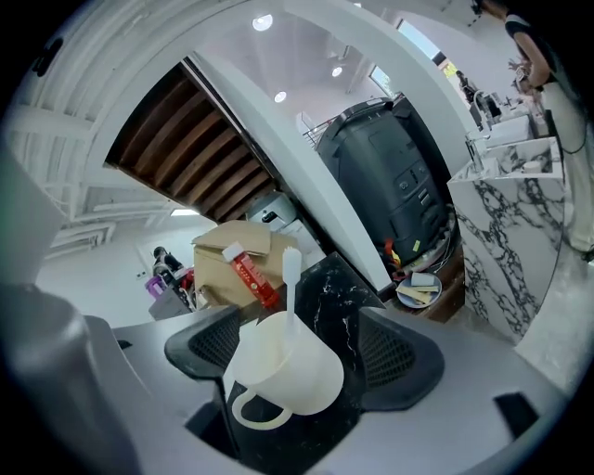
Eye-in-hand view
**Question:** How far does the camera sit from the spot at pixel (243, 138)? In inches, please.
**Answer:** approx. 56.8 in

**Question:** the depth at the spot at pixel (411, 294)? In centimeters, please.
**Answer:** approx. 59.6 cm

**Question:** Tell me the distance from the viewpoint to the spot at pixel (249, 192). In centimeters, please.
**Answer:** approx. 212.4 cm

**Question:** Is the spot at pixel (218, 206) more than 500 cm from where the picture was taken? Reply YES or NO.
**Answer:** NO

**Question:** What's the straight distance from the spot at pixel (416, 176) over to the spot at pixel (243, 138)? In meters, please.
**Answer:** approx. 1.798 m

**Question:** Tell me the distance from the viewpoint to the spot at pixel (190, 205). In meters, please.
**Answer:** approx. 1.717 m

